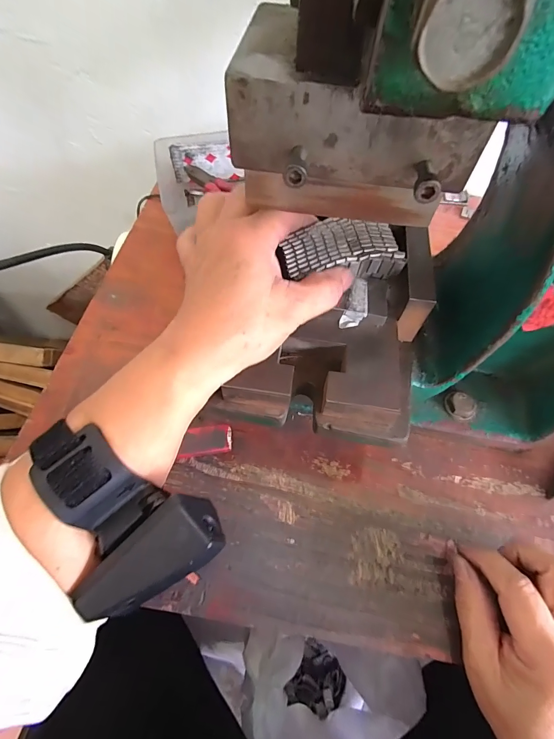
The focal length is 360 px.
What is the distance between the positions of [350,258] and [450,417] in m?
0.16

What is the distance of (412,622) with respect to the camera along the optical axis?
233 millimetres

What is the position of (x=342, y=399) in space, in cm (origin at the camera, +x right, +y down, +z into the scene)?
(3.7, 1.7, 20.3)

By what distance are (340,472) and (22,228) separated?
39.35 inches

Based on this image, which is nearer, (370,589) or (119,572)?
(119,572)

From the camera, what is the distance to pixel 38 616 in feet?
0.54

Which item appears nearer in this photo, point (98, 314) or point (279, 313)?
point (279, 313)

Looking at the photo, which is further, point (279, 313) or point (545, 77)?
point (279, 313)

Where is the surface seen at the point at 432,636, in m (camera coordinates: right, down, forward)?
(0.100, 0.171, 0.229)

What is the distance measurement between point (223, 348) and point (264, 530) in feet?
0.50

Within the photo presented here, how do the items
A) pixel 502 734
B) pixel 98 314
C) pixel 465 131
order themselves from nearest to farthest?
1. pixel 465 131
2. pixel 502 734
3. pixel 98 314

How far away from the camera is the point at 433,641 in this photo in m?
0.23

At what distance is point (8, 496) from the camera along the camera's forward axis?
0.16 metres

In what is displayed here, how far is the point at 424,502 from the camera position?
0.27 m

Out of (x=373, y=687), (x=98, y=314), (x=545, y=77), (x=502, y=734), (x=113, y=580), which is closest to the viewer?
(x=545, y=77)

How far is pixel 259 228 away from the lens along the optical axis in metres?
0.18

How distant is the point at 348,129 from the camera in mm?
141

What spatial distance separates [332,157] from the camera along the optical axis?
0.15m

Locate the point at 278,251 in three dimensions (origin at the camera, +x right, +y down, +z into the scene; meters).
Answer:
(0.001, -0.068, 0.206)

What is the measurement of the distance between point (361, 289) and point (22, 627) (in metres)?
0.24

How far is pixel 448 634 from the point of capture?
22.8 centimetres

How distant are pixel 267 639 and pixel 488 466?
432mm

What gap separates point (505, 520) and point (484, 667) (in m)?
0.10
